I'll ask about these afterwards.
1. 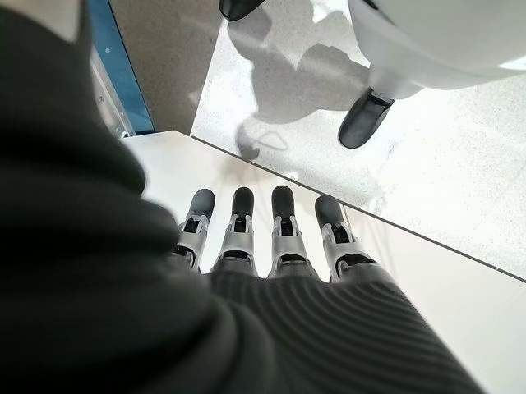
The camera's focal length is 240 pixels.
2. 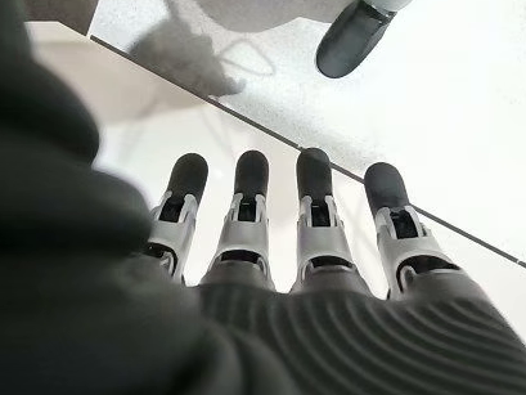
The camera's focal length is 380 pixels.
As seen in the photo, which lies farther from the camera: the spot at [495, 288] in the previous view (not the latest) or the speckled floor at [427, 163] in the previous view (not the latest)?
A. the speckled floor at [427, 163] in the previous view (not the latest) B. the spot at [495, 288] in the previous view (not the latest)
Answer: A.
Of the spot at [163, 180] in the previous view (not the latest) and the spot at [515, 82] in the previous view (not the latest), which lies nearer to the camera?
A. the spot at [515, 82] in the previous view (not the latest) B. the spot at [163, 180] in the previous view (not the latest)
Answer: B.
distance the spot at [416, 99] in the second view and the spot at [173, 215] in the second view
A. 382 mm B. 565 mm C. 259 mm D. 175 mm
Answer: B.
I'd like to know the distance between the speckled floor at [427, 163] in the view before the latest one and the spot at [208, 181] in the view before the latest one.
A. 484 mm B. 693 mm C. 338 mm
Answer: A.
